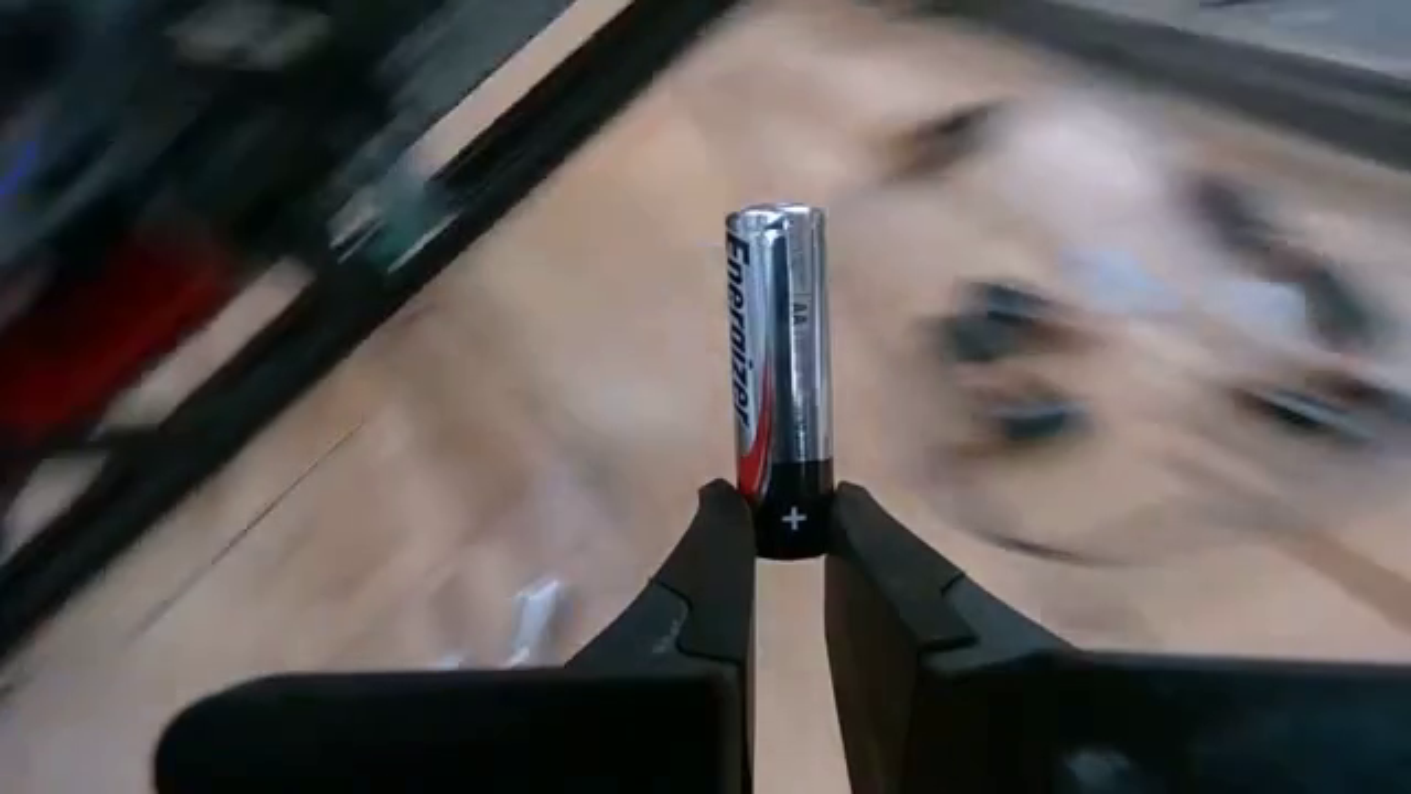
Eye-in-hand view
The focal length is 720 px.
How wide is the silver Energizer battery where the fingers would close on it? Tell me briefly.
It measures about 13 mm.

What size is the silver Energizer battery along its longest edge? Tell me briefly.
48 mm, roughly.

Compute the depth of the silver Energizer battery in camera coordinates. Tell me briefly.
That's 97 mm.

